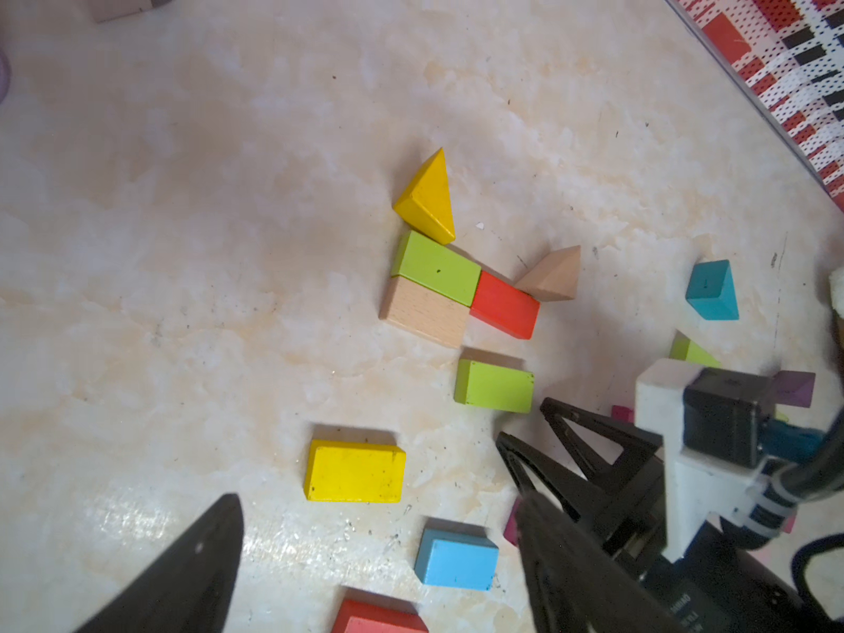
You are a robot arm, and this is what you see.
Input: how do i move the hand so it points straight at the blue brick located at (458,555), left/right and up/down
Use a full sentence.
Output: For the TCP to aim directly at the blue brick located at (458,555), the required in-plane correction is 2.1 inches right and 6.3 inches down.
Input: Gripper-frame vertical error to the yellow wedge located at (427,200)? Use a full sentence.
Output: The gripper's vertical error to the yellow wedge located at (427,200), expressed in its own frame, is 1.8 inches up.
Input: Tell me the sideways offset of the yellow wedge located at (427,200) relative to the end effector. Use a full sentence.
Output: The left/right displacement of the yellow wedge located at (427,200) relative to the tool tip is 1.2 inches right.
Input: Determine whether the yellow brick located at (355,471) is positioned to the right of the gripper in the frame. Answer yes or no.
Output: no
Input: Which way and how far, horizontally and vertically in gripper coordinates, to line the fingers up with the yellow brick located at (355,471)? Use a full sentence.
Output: To line the gripper up with the yellow brick located at (355,471) in its own frame, it should move 0.6 inches left and 3.6 inches down.
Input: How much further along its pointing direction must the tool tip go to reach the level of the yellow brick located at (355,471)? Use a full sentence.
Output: Along the tool axis, the yellow brick located at (355,471) sits beyond the tool tip by 3.6 inches.
